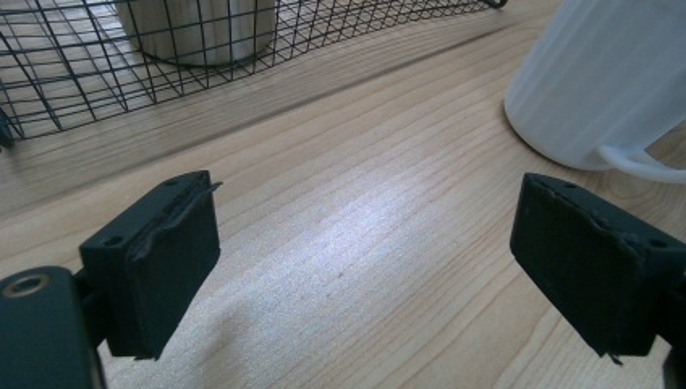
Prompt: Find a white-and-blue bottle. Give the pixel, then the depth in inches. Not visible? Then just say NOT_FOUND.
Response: NOT_FOUND

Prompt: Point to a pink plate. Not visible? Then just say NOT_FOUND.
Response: NOT_FOUND

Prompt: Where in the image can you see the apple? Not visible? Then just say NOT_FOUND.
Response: NOT_FOUND

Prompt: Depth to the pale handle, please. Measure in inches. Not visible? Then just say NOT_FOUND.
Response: It's about 6.9 in away.

